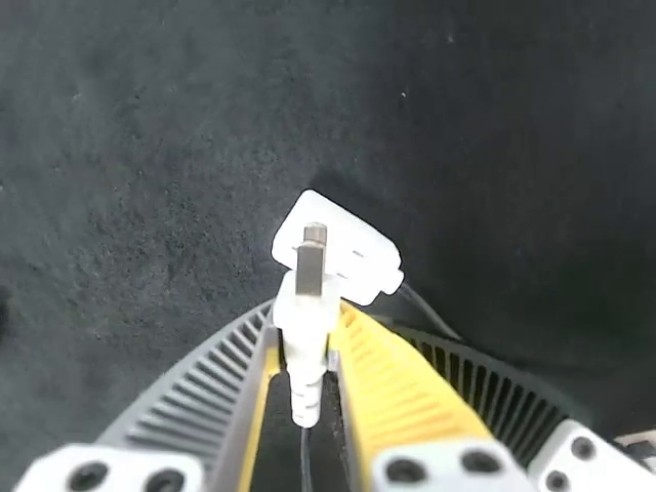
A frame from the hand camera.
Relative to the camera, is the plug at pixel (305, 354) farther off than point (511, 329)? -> no
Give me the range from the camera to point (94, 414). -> Estimated at 23.9 cm.
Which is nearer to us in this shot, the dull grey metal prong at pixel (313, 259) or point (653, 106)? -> Closer: the dull grey metal prong at pixel (313, 259)
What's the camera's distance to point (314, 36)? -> Roughly 17.6 cm from the viewpoint.
